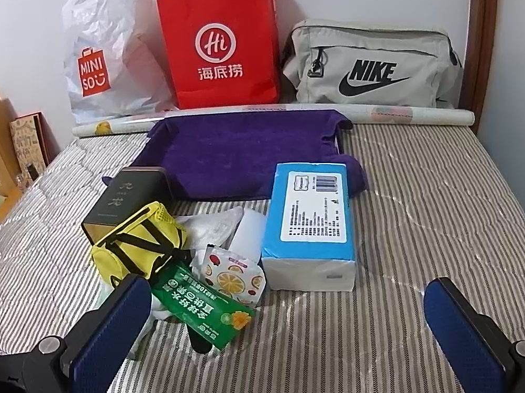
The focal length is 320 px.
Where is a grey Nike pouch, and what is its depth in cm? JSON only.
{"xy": [335, 61], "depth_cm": 59.5}
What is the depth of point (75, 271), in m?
0.35
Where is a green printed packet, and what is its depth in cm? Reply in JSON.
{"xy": [201, 307], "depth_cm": 28.8}
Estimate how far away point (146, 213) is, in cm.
33.9
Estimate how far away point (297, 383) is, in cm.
24.7
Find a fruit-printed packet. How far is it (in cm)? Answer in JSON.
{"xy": [239, 278], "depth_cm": 29.1}
